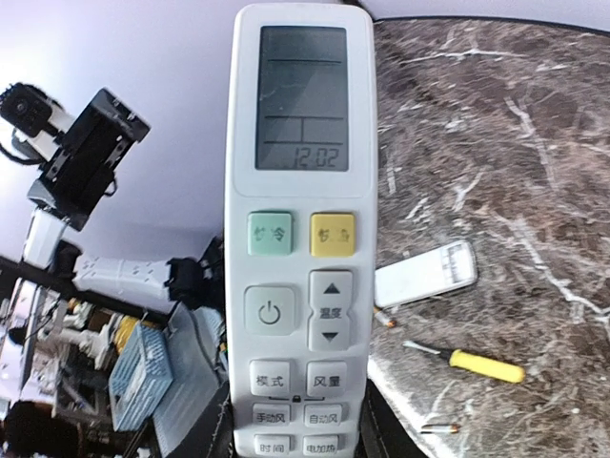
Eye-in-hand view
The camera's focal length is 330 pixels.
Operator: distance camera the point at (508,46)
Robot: The depth is 39.2 centimetres.
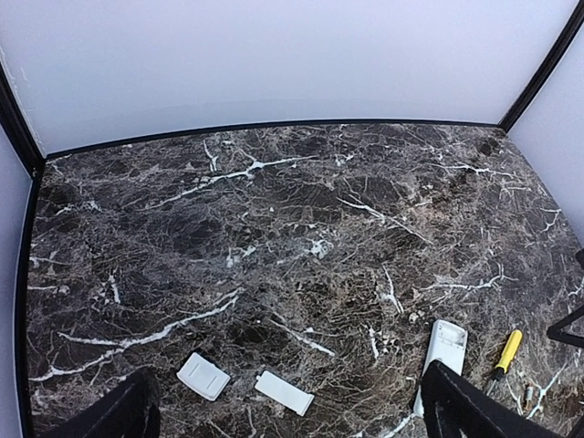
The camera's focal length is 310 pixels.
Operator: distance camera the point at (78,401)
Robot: The depth is 25.3 centimetres.
